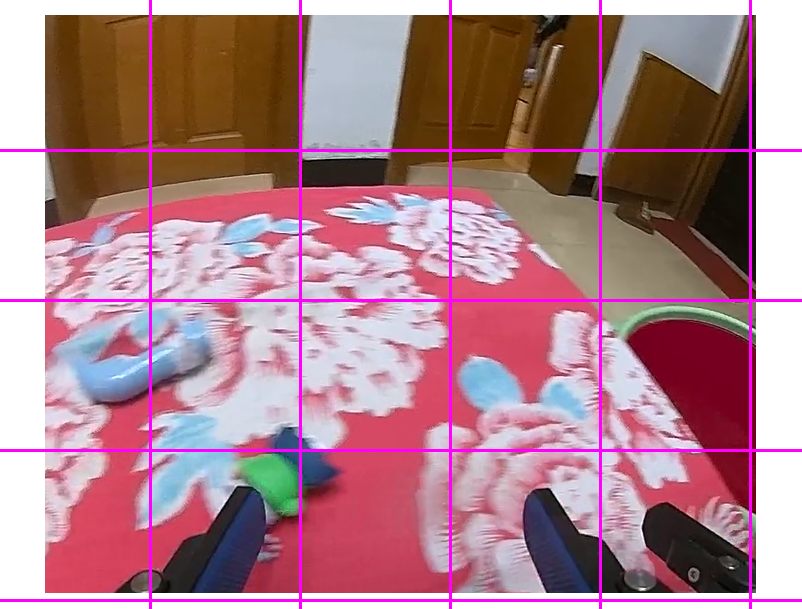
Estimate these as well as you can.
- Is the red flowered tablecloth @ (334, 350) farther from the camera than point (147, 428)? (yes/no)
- Yes
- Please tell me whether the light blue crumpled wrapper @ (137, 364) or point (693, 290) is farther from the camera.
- Point (693, 290) sits farther back.
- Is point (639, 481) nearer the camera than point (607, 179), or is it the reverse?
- Point (639, 481) is closer.
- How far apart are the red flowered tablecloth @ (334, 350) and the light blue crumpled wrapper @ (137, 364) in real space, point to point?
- About 98 mm.
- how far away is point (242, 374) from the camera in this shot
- Point (242, 374) sits about 199 mm away.
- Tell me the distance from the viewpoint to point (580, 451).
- 190 mm from the camera.
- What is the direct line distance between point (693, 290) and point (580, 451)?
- It comes to 1841 mm.
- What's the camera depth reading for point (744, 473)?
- It's 334 mm away.
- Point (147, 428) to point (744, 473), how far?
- About 524 mm apart.
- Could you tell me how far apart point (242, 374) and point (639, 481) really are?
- Looks like 202 mm.
